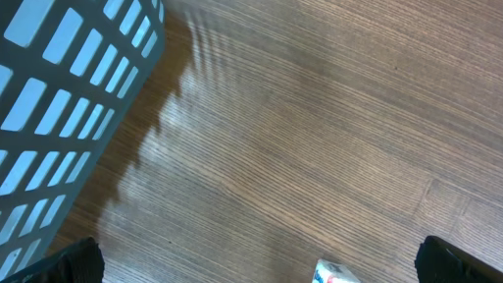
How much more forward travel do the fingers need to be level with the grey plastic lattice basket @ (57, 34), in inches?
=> I'd say 3.1 inches.
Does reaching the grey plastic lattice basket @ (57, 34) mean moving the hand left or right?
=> The answer is left.
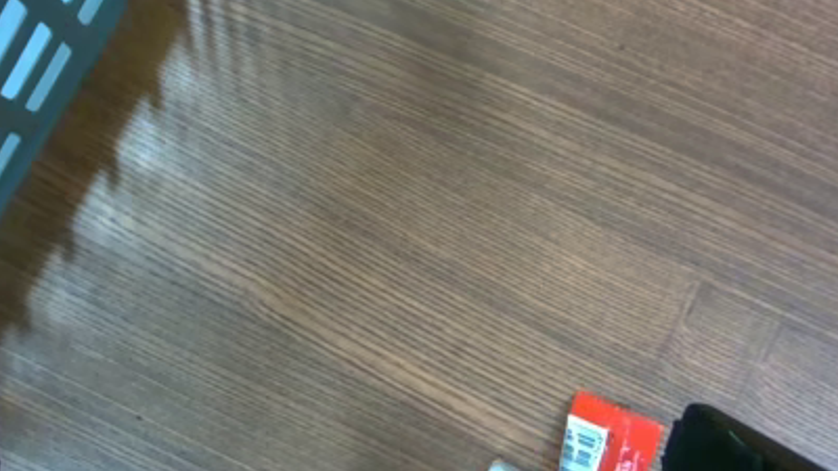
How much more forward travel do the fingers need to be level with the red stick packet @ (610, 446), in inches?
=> I'd say 5.1 inches.
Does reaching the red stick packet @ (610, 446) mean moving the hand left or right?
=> The answer is right.
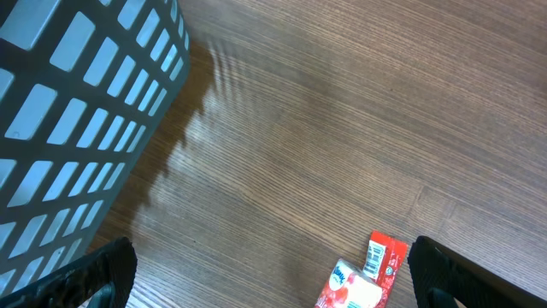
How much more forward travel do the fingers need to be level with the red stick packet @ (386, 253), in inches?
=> I'd say 5.1 inches.
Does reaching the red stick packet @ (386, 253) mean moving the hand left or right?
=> The answer is right.
